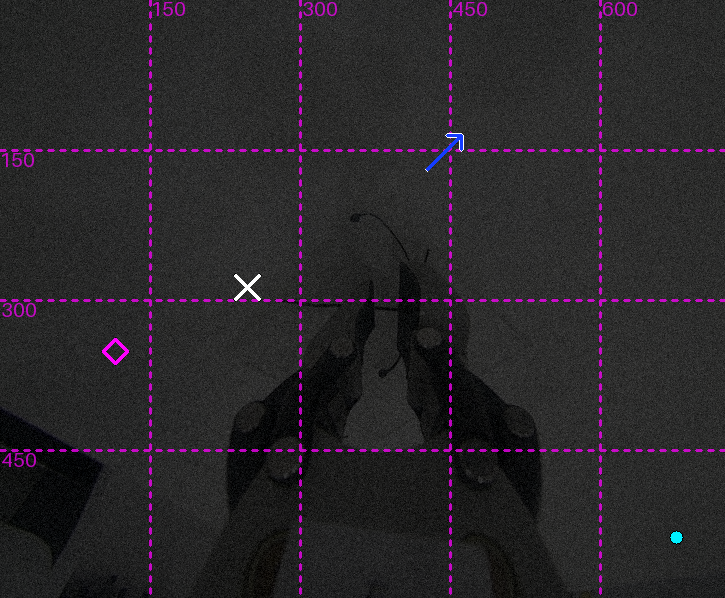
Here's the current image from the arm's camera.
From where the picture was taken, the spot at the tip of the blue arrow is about 11.2 cm away.
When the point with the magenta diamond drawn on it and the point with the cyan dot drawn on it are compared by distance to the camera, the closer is the point with the magenta diamond drawn on it.
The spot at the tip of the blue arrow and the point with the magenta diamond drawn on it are 24.3 cm apart.
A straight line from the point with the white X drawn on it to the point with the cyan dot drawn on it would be 54.8 cm long.
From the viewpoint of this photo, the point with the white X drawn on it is 14.5 cm away.
